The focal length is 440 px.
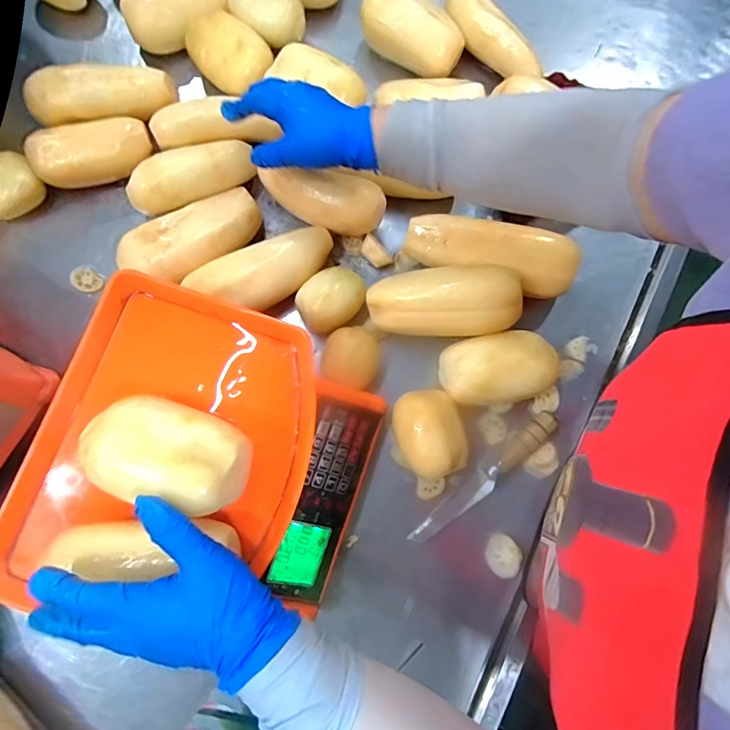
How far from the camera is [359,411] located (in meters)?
0.450

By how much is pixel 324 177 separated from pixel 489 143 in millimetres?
197

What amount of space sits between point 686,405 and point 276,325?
298 mm

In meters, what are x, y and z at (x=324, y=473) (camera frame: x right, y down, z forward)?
(-0.041, 0.108, 0.434)

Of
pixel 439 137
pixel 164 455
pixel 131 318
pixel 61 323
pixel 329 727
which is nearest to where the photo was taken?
pixel 329 727

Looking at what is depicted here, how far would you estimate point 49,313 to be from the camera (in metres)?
0.527

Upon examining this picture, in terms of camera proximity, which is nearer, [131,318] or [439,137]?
[439,137]

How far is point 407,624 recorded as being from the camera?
0.473m

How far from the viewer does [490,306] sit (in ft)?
1.462

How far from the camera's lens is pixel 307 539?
1.418ft

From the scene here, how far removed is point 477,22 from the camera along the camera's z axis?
534 millimetres

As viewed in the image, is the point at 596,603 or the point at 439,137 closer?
the point at 596,603

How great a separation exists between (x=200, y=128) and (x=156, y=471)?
40.2cm

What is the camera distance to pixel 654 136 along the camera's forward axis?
27.1 cm

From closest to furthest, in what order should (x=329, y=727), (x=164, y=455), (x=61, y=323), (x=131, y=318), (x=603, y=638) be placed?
1. (x=603, y=638)
2. (x=329, y=727)
3. (x=164, y=455)
4. (x=131, y=318)
5. (x=61, y=323)

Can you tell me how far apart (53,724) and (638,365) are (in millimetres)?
607

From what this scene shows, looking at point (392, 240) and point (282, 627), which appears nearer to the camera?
point (282, 627)

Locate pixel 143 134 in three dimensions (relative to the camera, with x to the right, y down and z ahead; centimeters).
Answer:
(-25.7, -26.8, 50.6)

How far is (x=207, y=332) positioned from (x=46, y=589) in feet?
0.710

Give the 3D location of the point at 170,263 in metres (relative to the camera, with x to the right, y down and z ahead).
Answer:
(-0.210, -0.110, 0.470)

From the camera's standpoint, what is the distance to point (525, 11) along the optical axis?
0.602 metres

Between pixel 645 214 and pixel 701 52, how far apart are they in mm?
512

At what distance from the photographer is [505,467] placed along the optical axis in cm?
47.4
